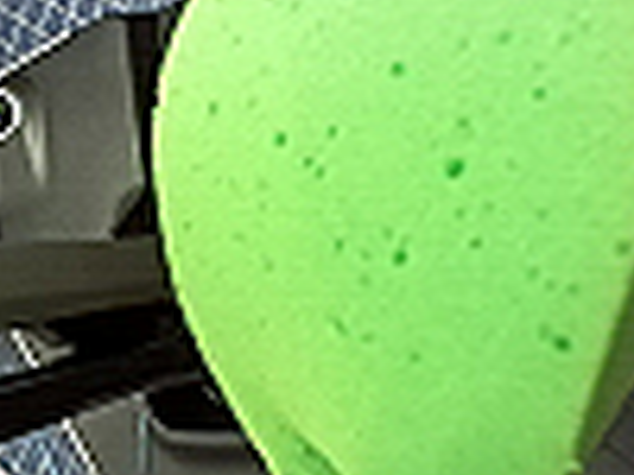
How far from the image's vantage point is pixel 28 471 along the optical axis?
1024 mm

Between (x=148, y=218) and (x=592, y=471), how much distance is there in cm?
57.9

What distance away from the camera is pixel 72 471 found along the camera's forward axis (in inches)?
38.50

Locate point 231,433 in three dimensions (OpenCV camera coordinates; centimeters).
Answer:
(-6.8, 15.6, 43.1)

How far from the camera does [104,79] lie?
54.9 centimetres

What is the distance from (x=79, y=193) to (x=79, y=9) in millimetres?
521

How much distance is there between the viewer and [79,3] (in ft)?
3.036

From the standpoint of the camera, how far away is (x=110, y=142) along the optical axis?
53.9 centimetres

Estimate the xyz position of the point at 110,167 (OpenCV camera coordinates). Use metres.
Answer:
(-0.199, -0.067, 0.537)

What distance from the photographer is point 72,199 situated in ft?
1.833

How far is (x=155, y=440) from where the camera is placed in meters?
0.474

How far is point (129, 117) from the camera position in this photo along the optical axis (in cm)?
53.1

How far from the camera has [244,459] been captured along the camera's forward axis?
17.54 inches

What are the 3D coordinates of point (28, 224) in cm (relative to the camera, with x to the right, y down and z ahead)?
(-30.6, -1.3, 58.7)
